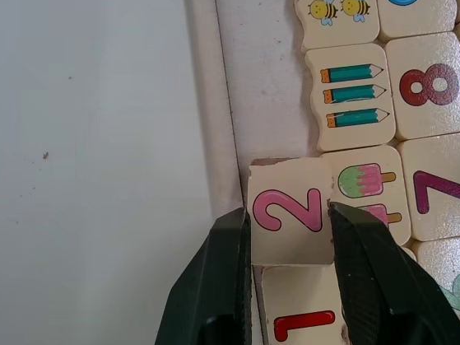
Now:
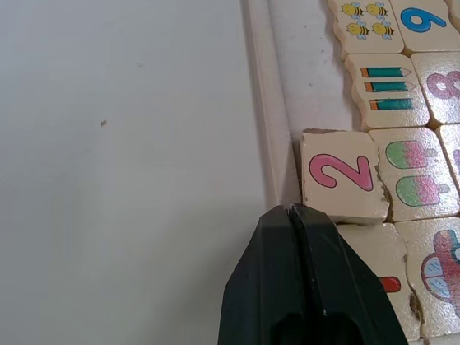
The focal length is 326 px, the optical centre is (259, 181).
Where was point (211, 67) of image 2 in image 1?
[148, 76]
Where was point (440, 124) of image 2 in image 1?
[406, 140]
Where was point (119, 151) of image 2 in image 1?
[64, 190]
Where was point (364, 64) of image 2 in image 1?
[326, 64]
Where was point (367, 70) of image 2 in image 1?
[328, 72]
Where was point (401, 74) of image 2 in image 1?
[369, 74]
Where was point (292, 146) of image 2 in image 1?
[239, 176]
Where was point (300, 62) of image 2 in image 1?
[251, 62]
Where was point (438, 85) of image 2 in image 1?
[412, 86]
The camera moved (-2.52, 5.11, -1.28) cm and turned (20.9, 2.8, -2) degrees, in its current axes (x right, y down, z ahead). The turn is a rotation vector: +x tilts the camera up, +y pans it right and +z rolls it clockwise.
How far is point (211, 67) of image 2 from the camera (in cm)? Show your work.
In image 1: (148, 76)
Lens distortion: small
Corrected for the turn = (148, 76) rotated by (-20.9, -2.8, 2) degrees = (137, 194)
Shift in y = 194 − 67 = 127 px
Pixels from centre = 194 − 181 = 13 px
Depth = (focal length × move down − pixels from centre × move ahead) / shift = (326 × 5.11 − 13 × (-1.28)) / 127 = (1665.86 − (-16.64)) / 127 = 1682.5 / 127 = 13.2 cm
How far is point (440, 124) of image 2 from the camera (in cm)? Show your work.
In image 1: (406, 140)
Lens distortion: small
Corrected for the turn = (406, 140) rotated by (-20.9, -2.8, 2) degrees = (390, 265)
Shift in y = 265 − 124 = 141 px
Pixels from centre = 265 − 181 = 84 px
Depth = (focal length × move down − pixels from centre × move ahead) / shift = (326 × 5.11 − 84 × (-1.28)) / 141 = (1665.86 − (-107.52)) / 141 = 1773.38 / 141 = 12.6 cm
